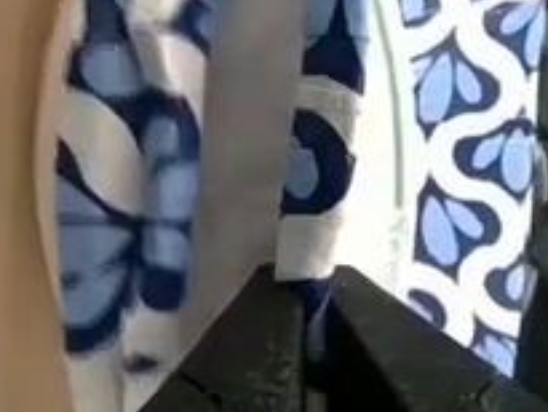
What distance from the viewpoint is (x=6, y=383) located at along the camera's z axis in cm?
16.4

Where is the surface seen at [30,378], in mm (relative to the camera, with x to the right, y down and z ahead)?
(-48, 34, 170)

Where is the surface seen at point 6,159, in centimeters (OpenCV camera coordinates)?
(-4.9, -0.9, 15.5)

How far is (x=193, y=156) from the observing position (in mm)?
102

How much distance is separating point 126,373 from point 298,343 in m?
0.032

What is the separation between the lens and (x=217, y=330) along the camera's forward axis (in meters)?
0.086

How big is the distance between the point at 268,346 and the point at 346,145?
0.022 metres

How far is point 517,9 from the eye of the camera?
0.168 metres

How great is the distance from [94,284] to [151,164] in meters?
0.017

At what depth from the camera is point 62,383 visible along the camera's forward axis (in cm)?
18.0

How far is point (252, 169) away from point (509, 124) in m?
0.087

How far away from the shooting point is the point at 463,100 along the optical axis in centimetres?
16.7

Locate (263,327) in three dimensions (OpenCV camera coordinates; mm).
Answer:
(-1, 12, 86)

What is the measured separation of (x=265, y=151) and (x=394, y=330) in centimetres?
2.6

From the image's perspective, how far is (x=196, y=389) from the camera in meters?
0.073

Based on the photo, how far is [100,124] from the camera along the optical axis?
0.103m

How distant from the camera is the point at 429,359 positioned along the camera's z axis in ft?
0.260
